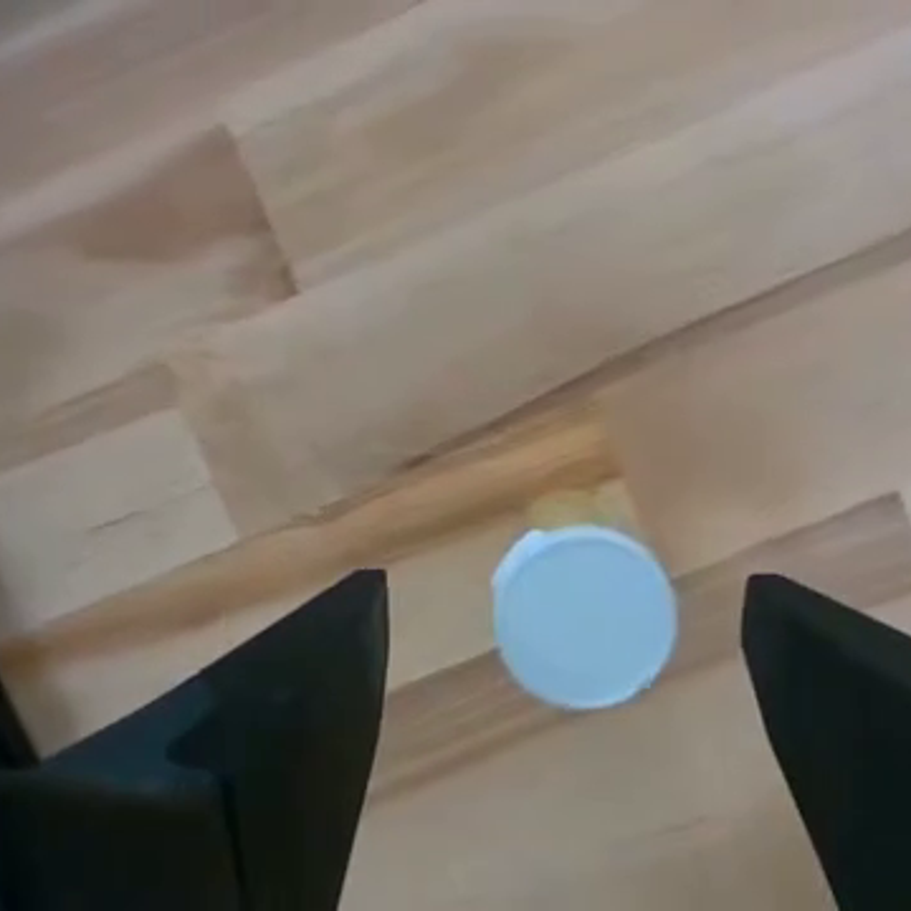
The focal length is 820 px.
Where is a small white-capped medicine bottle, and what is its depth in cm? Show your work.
Position in the image: (583, 616)
Edges: (494, 601), (676, 601)
Size in the image = 676 − 494 = 182 px
Actual size ≈ 2.6 cm
Depth = focal length × actual size ÷ size in the image = 820 × 2.6 ÷ 182 = 11.7 cm
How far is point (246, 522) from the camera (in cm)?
17.9
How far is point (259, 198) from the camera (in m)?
0.171
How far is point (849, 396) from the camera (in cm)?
17.1
